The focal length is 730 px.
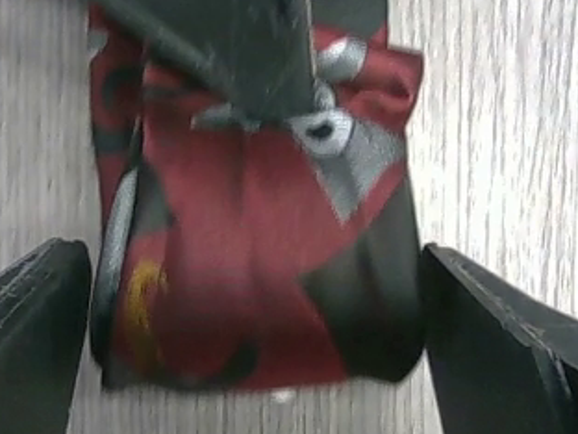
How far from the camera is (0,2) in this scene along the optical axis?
6.23 inches

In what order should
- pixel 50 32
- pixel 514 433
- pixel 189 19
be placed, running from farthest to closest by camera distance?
1. pixel 50 32
2. pixel 189 19
3. pixel 514 433

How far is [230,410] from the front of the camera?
6.67 inches

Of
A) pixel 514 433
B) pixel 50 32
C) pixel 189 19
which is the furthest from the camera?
pixel 50 32

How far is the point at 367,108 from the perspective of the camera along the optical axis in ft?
0.443

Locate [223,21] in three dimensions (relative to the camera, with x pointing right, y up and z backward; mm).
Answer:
(-11, 34, -123)

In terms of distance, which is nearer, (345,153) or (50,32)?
(345,153)

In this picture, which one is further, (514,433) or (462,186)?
(462,186)

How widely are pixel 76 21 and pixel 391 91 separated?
0.074 m

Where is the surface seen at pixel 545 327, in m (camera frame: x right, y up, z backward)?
(0.034, -0.015, -0.099)

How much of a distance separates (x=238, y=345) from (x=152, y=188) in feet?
0.101

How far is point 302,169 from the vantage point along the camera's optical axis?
0.435 feet

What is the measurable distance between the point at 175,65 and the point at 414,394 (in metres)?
0.095

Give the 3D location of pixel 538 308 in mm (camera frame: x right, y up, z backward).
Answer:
(36, -13, -107)

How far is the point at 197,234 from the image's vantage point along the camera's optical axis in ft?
0.410

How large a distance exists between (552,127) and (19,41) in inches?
4.93

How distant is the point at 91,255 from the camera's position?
16.4cm

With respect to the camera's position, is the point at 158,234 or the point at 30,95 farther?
the point at 30,95

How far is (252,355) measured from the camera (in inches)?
5.02

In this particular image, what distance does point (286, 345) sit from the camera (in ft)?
0.421

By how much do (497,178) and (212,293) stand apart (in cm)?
8.2

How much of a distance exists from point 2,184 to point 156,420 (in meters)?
0.064

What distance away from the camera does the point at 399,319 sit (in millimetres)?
130
